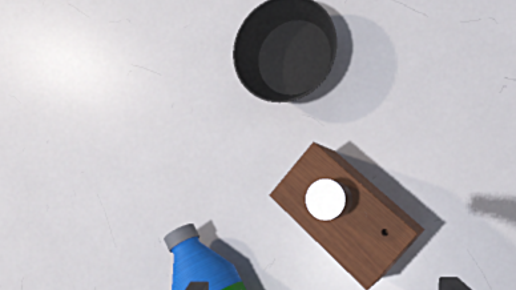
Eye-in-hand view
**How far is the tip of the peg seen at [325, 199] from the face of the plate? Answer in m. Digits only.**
0.025

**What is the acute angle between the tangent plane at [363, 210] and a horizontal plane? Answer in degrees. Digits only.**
0

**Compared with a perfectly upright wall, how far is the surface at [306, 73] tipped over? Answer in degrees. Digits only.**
90

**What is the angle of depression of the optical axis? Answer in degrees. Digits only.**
65

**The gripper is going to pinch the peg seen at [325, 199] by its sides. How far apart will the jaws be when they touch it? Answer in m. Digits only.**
0.028

